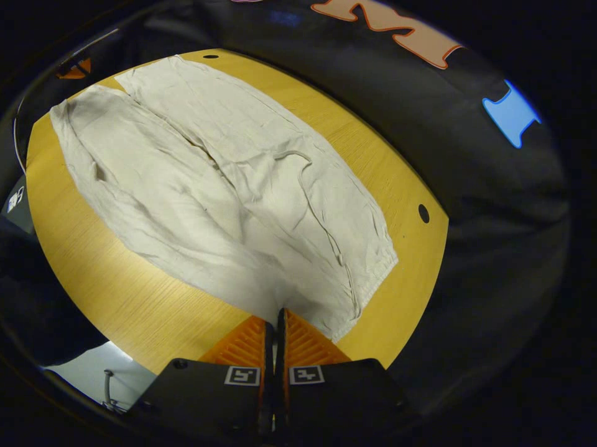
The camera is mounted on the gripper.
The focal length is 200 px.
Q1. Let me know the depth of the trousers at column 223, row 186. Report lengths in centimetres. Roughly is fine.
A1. Approx. 24 centimetres.

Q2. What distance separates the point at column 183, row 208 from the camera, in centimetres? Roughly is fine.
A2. Approx. 21 centimetres.

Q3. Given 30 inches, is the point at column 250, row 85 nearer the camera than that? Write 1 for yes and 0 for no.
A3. 1

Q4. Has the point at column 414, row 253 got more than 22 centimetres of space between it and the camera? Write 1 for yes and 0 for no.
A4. 1

